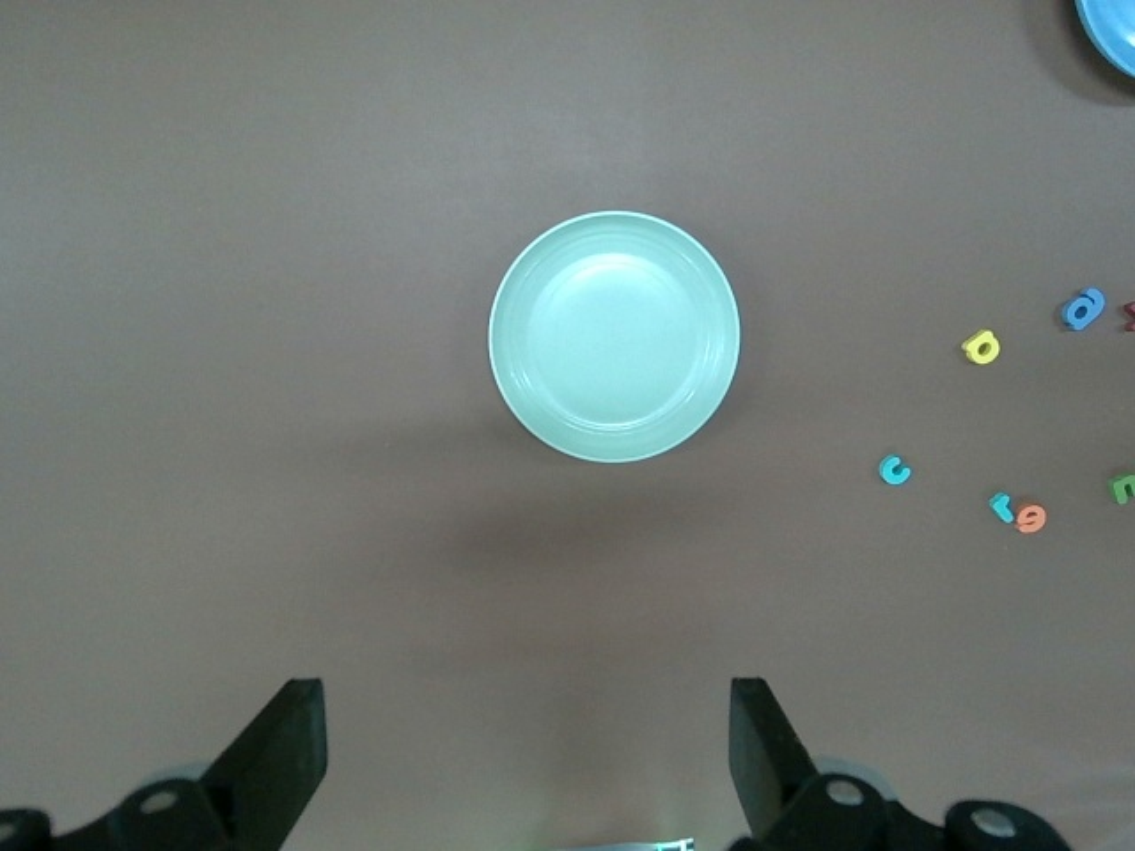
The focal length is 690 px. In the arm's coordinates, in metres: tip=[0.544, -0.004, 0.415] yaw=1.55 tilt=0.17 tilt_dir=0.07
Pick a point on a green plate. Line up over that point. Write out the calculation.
Green plate: pixel (612, 323)
Spot straight below the gripper: (551, 380)
Offset right in the image ~ 0.050 m
Offset up in the image ~ 0.045 m
Image right, in the arm's axes = (cos(yaw), sin(yaw)) = (cos(1.55), sin(1.55)) = (0.021, 1.000)
Image up, in the arm's axes = (-sin(yaw), cos(yaw)) = (-1.000, 0.021)
Move = offset right * image right + offset up * image up = 0.050 * (0.021, 1.000) + 0.045 * (-1.000, 0.021) = (-0.044, 0.051) m
Target = tip + move = (0.544, -0.004) + (-0.044, 0.051) = (0.500, 0.047) m
Length of the move = sqrt((-0.044)**2 + 0.051**2) = 0.067 m
Lined up before moving (within 0.02 m)? 0.067 >= 0.02, so no
